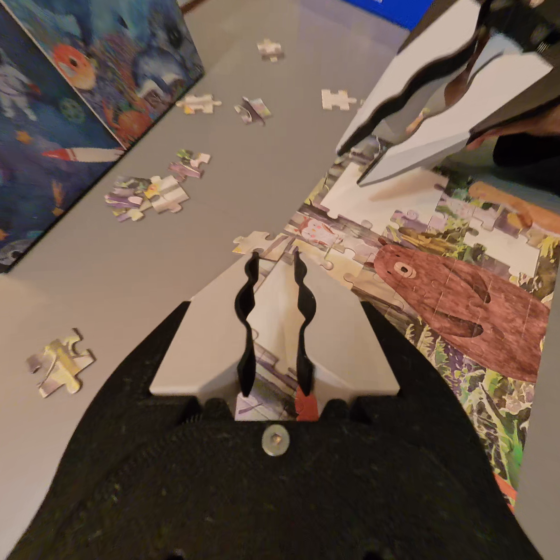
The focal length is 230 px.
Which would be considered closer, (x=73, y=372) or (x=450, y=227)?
(x=73, y=372)

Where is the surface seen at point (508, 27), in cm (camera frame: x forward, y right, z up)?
(13.6, 13.3, 14.6)

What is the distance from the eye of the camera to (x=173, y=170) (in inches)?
9.07

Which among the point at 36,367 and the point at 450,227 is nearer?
the point at 36,367

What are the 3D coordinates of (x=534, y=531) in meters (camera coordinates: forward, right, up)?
(0.134, 0.146, -0.144)

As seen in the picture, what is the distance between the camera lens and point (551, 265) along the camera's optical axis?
20.2cm

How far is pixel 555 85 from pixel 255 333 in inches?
8.58

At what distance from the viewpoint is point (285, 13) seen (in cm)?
35.4

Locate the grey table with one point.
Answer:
(212, 272)

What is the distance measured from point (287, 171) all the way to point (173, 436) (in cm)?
23.5

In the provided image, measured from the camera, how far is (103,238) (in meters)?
0.199

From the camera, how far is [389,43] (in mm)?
332

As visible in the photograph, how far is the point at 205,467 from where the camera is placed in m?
0.046

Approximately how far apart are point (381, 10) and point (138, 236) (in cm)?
48.1

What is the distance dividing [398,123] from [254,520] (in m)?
0.250

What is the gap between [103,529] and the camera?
3.9 cm

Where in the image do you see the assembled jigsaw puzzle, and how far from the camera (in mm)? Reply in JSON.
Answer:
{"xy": [454, 303], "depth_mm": 187}

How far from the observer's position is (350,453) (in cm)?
4.8

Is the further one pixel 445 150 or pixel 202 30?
pixel 202 30
